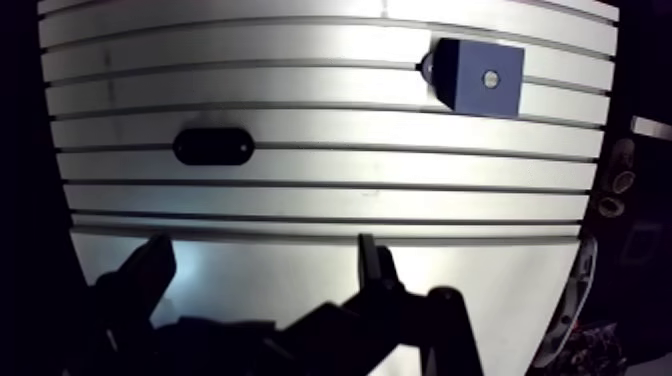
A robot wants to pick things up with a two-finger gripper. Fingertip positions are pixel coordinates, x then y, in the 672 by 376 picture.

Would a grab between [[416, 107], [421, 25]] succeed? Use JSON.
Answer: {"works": false, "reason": "misses"}

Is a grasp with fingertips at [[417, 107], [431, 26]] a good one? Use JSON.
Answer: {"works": false, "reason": "misses"}

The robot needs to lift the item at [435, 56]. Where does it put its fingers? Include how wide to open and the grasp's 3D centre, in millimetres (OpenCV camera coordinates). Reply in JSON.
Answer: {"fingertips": [[454, 32], [457, 113]], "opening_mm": 89, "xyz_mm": [133, -133, 378]}

